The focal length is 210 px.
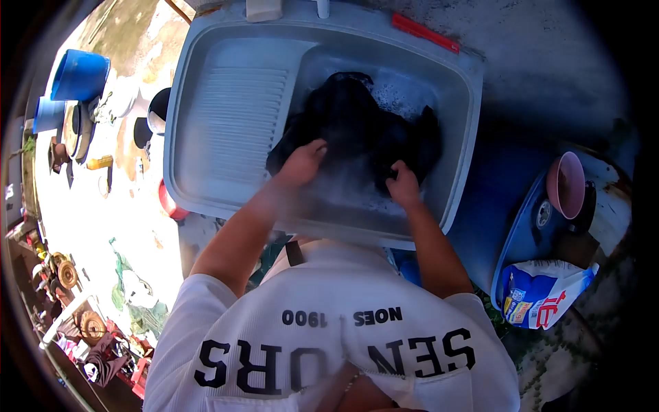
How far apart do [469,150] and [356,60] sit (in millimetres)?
404

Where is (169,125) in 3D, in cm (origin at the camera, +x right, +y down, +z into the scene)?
(-41.1, -20.6, 41.1)

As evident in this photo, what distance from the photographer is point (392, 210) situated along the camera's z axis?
0.635 metres

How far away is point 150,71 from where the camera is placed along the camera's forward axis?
116.8 centimetres

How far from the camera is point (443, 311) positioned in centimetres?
19.4

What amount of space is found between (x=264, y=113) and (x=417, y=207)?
0.425 metres

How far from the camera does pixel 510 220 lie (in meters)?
0.426

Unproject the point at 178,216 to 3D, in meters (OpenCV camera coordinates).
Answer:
(-1.160, 0.096, 1.364)

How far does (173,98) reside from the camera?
389 mm

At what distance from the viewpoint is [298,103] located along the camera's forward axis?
1.837 ft

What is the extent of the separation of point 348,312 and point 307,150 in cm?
32.2

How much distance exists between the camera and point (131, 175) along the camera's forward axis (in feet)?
4.703

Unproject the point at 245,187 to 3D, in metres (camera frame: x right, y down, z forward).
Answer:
(-0.207, -0.042, 0.513)

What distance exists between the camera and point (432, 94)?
541mm

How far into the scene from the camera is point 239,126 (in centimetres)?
47.0

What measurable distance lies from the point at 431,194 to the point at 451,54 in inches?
16.10
